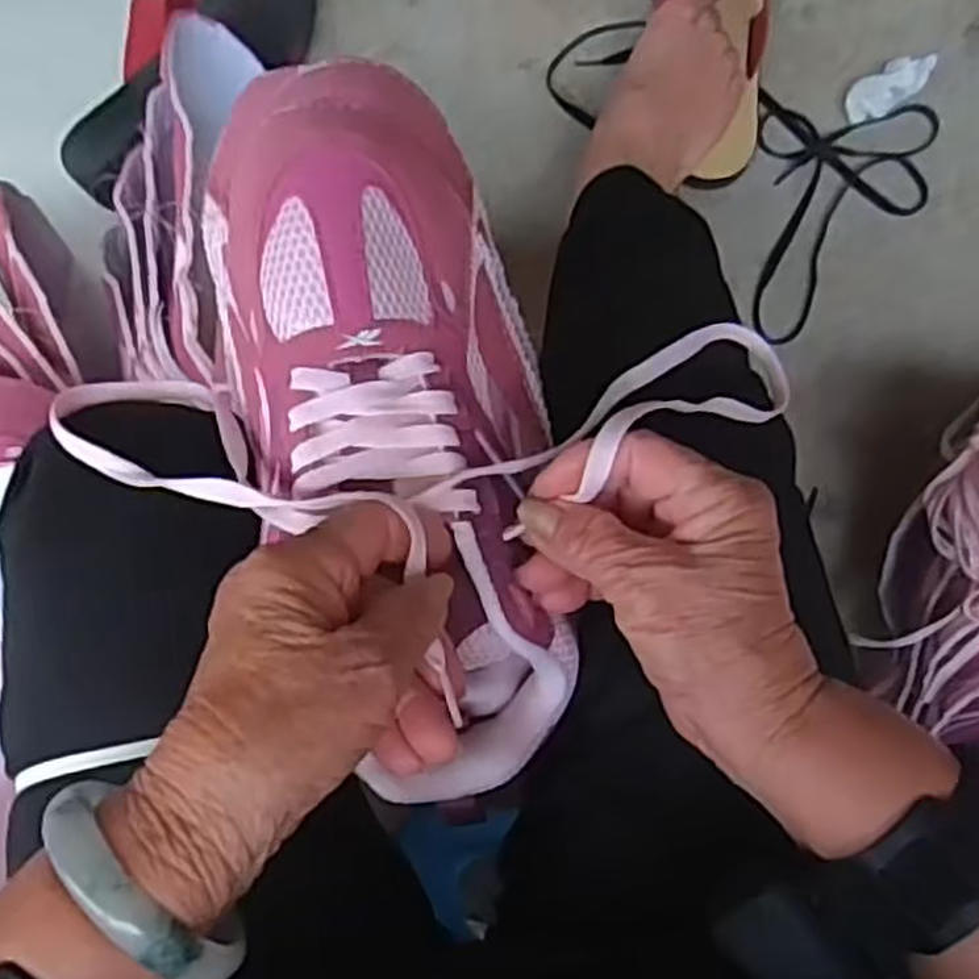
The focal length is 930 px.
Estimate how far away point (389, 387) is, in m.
0.31
